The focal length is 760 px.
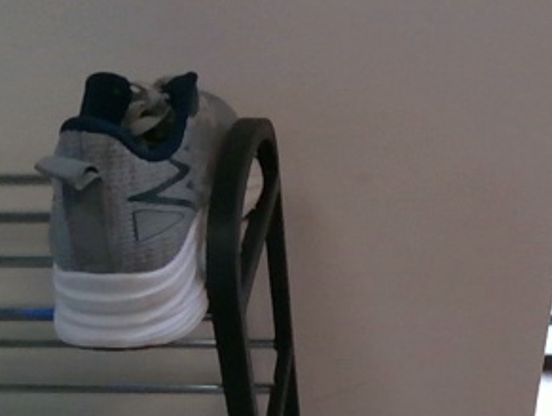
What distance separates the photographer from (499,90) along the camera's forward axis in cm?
54.8

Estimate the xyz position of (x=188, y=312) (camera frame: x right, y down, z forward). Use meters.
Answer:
(-0.044, 0.054, 0.393)

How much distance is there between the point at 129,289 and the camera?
368 millimetres

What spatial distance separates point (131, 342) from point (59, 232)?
0.062 meters

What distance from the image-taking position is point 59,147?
354 millimetres

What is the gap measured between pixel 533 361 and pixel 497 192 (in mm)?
177

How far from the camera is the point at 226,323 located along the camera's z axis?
381 millimetres

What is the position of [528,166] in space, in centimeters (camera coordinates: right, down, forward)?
(19.5, -3.3, 57.3)

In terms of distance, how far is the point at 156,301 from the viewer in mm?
375

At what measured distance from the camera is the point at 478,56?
539 mm

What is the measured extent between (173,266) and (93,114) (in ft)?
0.272

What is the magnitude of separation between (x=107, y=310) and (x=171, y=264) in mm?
37

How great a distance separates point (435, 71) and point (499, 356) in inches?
10.63

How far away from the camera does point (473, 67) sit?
54.4 centimetres

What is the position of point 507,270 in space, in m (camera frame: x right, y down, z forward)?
(0.194, 0.052, 0.616)

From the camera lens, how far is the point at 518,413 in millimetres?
687

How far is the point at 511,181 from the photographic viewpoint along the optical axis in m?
0.580
